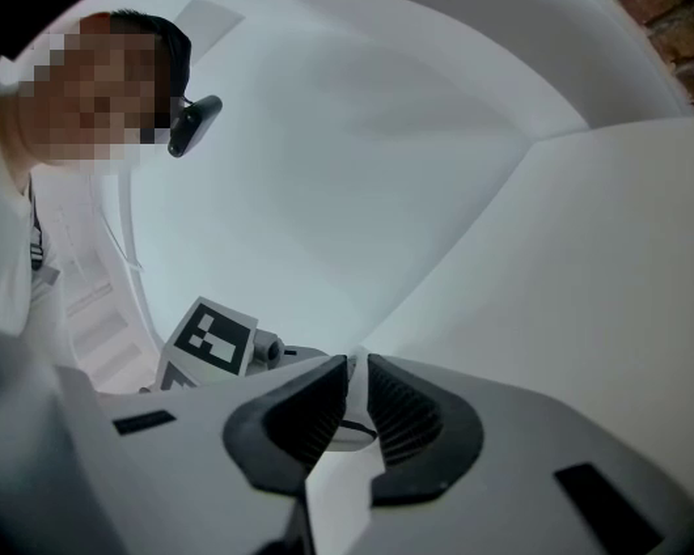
What distance separates the spot at (309,123) from the spot at (479,118) (millimeters)? 318 millimetres
Of the spot at (314,292) and the spot at (479,118), which sits deeper in the scene? the spot at (314,292)
I'd like to know which is nearer the camera: the spot at (309,123) or the spot at (527,300). the spot at (527,300)
the camera and the spot at (379,136) more than 160 millimetres apart? Reply YES or NO. YES
Please identify which of the spot at (331,173) and the spot at (524,279) is nearest the camera. the spot at (524,279)
Kindly provide the distance between the spot at (527,300) and the spot at (379,136). Answer in millimeters. 337 millimetres
Using depth, how far is the spot at (331,173) from the spot at (314,292) (millimeters)? 299 millimetres
